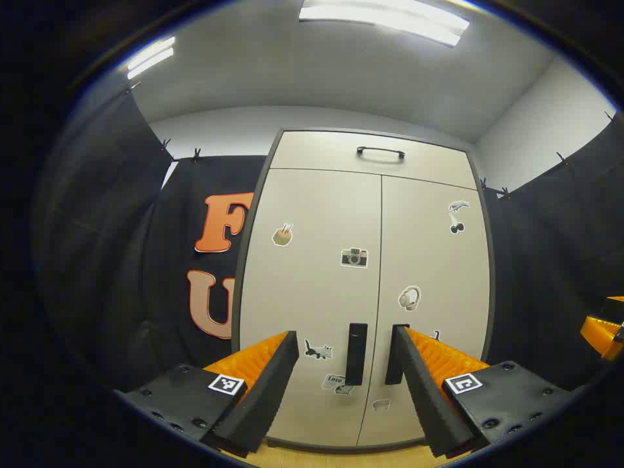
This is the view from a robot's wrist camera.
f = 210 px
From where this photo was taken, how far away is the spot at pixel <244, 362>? approx. 9.3 centimetres
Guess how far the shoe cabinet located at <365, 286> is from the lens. approx. 34.3 centimetres
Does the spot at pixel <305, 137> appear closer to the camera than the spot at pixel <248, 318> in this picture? no
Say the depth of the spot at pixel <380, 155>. approx. 44.0 centimetres
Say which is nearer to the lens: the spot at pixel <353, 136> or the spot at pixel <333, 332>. the spot at pixel <333, 332>
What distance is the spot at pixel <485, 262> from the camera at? approx. 30.8 centimetres
